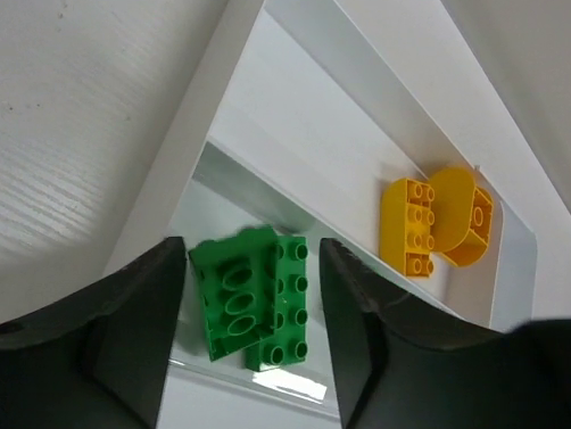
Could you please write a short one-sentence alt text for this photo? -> Two dark gripper fingers reach around green toy bricks in a white container, with yellow-orange pieces in a neighbouring section.
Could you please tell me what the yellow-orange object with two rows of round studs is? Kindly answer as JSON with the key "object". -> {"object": "toy building brick"}
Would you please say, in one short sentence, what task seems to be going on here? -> The gripper seems to be picking up or placing a green toy brick in a white container.
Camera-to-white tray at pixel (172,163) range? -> 17.1 cm
